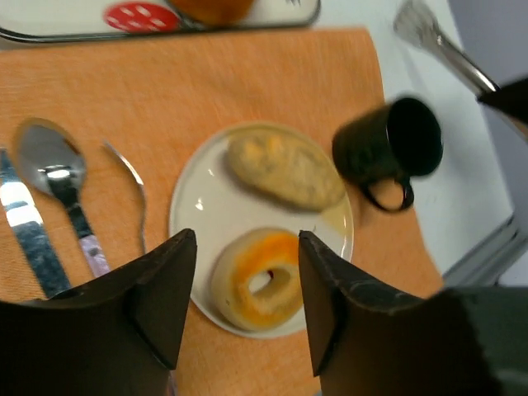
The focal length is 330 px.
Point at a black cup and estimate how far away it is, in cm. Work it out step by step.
Pixel: (365, 156)
Edge pixels: (358, 186), (428, 109)
Apparent size = sqrt((428 - 358)^2 + (186 - 109)^2) = 104 px
True size ≈ 10.9 cm
Depth = focal length * true size / apparent size = 330 * 10.9 / 104 = 34.6 cm
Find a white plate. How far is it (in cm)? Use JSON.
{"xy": [211, 204], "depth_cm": 29.3}
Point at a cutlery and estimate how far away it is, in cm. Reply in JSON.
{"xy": [25, 220], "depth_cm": 22.4}
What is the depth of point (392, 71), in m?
0.474
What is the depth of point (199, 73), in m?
0.302
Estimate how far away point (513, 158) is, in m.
0.619
